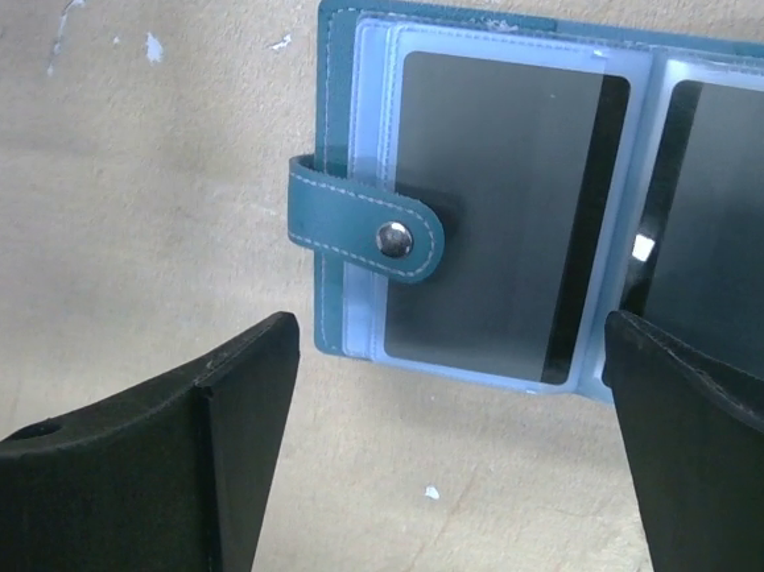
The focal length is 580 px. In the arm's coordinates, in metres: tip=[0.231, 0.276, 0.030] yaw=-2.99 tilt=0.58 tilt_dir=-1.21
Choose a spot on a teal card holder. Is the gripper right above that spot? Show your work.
Teal card holder: at (440, 287)
Going straight down, the gripper lands at: (454, 312)
Gap right in the image ~ -0.004 m
Gap up in the image ~ 0.008 m
Image right, in the arm's axes = (cos(yaw), sin(yaw)) = (cos(-2.99), sin(-2.99)) = (-0.989, -0.151)
Image up, in the arm's axes = (-sin(yaw), cos(yaw)) = (0.151, -0.989)
Move = gap right * image right + gap up * image up = -0.004 * (-0.989, -0.151) + 0.008 * (0.151, -0.989) = (0.005, -0.007) m
Goal = tip + move = (0.231, 0.276) + (0.005, -0.007) = (0.236, 0.269) m
Length of the move = sqrt(0.005**2 + (-0.007)**2) = 0.009 m
Lined up (within 0.02 m)? 0.009 < 0.02, so yes
